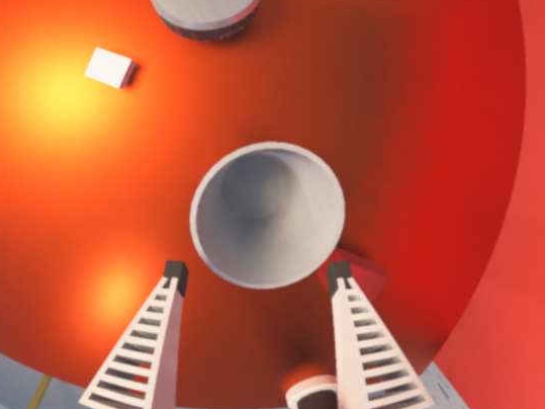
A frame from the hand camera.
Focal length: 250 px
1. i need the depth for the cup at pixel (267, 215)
0.221 m
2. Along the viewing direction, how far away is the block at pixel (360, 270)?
0.223 m
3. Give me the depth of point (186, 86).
0.178 m
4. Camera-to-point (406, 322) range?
0.324 m
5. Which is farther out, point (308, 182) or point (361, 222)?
Point (361, 222)
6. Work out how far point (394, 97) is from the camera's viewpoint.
0.213 m
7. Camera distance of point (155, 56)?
0.164 m
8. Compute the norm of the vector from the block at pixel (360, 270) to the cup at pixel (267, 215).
0.101 m
